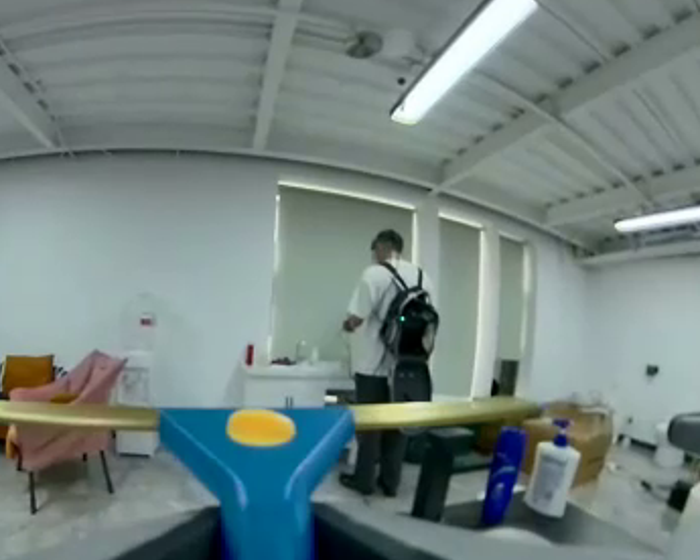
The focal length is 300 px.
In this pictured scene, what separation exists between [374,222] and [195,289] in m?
1.926

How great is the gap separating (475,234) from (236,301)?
2957 mm

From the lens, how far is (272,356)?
8.682ft

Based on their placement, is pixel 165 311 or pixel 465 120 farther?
pixel 465 120

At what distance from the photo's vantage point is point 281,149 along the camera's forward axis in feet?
8.796

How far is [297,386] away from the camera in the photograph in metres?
2.170

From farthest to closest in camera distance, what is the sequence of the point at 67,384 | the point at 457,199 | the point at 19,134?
the point at 457,199 > the point at 19,134 > the point at 67,384

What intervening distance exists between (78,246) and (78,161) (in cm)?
86.4

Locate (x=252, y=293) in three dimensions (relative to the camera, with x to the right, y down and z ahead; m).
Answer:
(-0.843, 0.098, 2.623)

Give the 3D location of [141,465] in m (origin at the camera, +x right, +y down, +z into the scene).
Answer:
(-1.427, 1.286, 1.536)

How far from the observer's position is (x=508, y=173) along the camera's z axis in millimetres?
3304

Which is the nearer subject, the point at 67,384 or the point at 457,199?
the point at 67,384

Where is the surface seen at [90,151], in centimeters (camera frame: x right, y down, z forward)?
(-226.1, -137.5, 219.3)

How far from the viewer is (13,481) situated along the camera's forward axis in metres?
0.824

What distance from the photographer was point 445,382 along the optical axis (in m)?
3.410

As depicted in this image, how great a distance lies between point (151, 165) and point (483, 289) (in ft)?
12.485

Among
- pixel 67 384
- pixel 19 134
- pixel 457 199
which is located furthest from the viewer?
pixel 457 199

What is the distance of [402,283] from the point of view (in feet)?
6.752

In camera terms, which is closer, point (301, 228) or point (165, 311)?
point (165, 311)

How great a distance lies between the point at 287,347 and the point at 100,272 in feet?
5.978

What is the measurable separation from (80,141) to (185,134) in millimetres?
955

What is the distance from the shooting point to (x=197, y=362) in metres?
2.299

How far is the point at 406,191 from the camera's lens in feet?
11.526
